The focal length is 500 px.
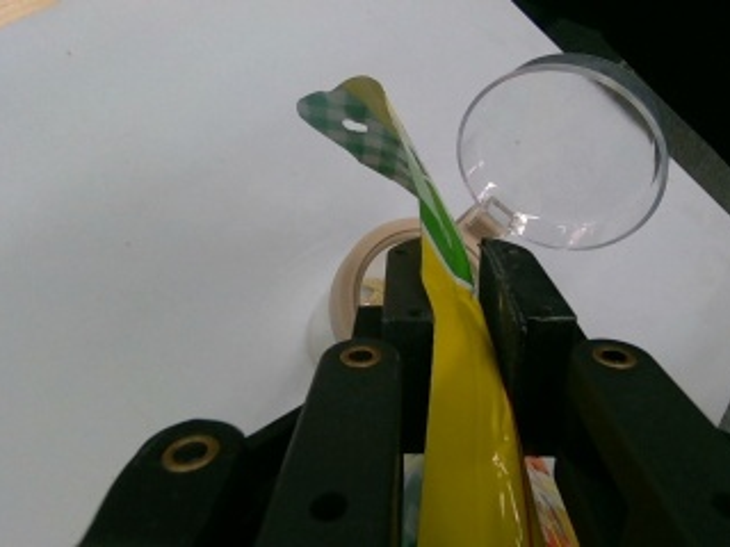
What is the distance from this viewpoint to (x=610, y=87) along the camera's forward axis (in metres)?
0.15

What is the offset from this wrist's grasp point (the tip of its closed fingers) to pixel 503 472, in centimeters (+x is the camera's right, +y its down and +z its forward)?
(0.1, 2.3, -3.9)

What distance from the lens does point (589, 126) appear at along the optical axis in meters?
0.17

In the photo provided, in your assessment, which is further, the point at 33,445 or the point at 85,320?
the point at 85,320

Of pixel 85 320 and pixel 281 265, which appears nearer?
pixel 85 320

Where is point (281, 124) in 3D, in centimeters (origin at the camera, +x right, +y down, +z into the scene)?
(-5.3, -9.7, 32.5)

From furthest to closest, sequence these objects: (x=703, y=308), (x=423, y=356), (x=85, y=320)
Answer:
(x=703, y=308)
(x=85, y=320)
(x=423, y=356)

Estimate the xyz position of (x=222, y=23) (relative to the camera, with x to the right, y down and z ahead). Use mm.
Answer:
(-95, -168, 337)

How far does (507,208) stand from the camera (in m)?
0.21

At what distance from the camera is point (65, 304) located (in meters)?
0.26

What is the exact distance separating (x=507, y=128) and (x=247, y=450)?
158 millimetres

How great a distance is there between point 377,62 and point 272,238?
158mm

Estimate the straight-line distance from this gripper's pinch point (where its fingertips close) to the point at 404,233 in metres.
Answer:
0.11

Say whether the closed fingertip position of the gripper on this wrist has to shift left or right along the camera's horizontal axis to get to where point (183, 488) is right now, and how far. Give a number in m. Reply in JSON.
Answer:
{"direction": "left", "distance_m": 0.039}

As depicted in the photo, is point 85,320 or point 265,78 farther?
point 265,78

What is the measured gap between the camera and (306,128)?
328 millimetres

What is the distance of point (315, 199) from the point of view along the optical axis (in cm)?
31.4

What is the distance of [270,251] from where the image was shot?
0.974 ft

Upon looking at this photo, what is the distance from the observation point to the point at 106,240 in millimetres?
278

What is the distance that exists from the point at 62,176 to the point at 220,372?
13.9 cm

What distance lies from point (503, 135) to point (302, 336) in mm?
160

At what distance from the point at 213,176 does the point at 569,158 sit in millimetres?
208

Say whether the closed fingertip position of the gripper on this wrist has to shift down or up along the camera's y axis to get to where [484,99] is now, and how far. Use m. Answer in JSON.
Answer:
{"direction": "up", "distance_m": 0.070}

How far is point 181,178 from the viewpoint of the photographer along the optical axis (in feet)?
0.98

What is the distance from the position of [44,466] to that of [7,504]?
0.02m

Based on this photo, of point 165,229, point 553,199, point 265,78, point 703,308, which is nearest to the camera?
point 553,199

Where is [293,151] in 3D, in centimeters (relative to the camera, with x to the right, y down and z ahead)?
(-4.5, -7.8, 32.1)
